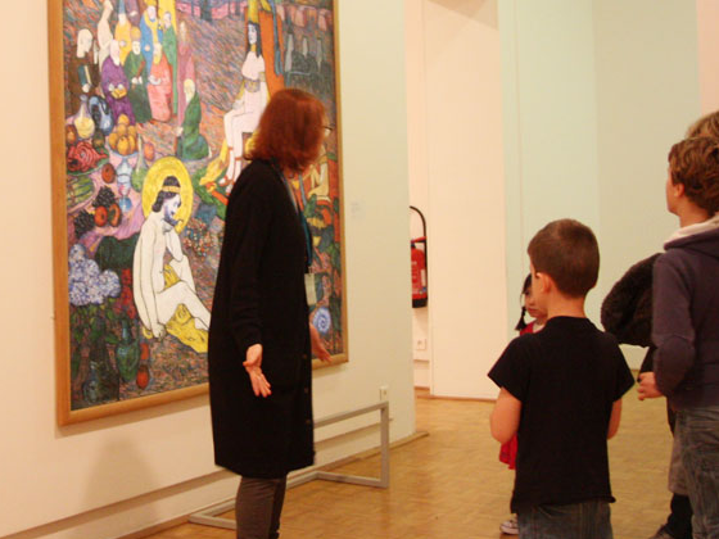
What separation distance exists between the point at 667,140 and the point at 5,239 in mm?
6295

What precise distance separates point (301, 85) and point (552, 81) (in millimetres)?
3505

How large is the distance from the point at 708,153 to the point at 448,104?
516 centimetres

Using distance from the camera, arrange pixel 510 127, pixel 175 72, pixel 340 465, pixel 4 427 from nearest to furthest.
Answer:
pixel 4 427, pixel 175 72, pixel 340 465, pixel 510 127

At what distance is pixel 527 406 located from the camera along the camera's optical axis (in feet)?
7.53

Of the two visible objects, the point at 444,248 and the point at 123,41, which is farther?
the point at 444,248

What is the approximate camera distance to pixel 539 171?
7888 millimetres

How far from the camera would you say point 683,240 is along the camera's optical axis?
2.63 m

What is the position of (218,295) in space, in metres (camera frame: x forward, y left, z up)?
(3.16, 0.44, -0.08)

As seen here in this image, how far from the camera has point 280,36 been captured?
5.09m

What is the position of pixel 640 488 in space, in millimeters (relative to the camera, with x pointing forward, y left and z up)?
(4759, -1323, -1032)

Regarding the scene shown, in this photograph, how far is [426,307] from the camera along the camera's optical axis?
8.06 meters

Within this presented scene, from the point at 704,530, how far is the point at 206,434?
101 inches

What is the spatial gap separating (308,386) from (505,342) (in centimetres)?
437

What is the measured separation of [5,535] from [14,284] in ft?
3.05

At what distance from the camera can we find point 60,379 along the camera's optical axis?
3.94m

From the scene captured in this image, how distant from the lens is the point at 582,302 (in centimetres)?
239

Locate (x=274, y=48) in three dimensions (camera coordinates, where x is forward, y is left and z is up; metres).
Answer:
(5.05, 0.43, 1.11)

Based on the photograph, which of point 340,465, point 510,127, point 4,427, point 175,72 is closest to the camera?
point 4,427

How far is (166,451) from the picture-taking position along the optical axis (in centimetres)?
446

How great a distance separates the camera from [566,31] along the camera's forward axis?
841 cm

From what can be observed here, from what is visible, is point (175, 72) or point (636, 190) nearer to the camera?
point (175, 72)

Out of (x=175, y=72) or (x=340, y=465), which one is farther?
(x=340, y=465)
